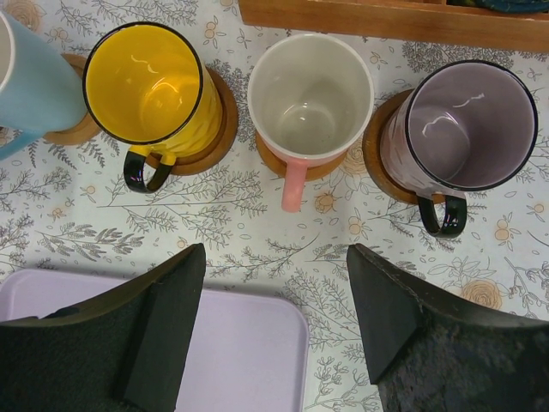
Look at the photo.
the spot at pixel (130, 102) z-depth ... 28.8 centimetres
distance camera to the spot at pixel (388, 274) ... 10.3 centimetres
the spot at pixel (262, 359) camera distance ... 32.3 centimetres
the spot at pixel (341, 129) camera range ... 28.9 centimetres
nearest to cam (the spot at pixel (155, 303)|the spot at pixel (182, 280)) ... the spot at pixel (155, 303)
